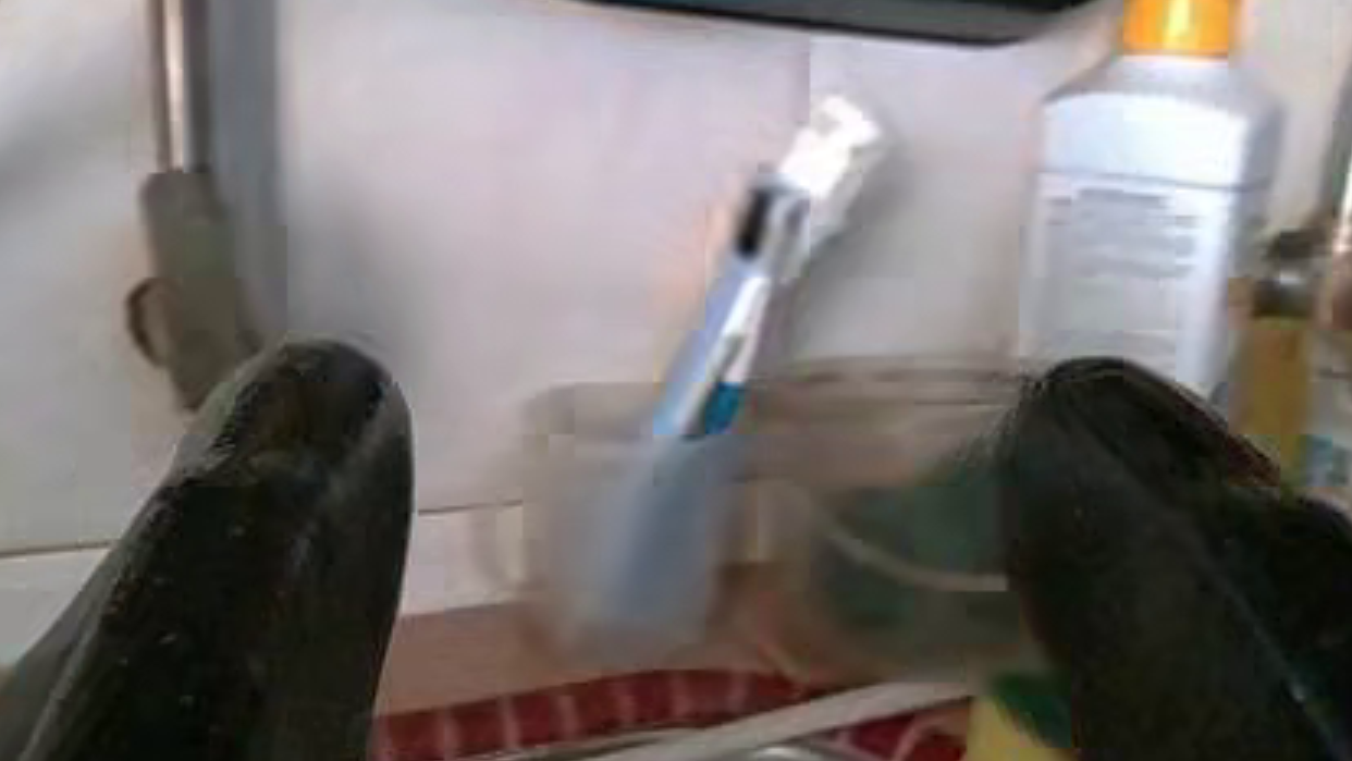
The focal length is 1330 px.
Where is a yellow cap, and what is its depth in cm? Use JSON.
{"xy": [1183, 21], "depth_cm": 45.0}
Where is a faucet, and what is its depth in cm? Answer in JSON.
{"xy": [1314, 272], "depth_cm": 56.4}
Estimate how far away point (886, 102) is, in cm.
49.0
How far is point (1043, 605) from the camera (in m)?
0.10
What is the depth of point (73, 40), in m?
0.37
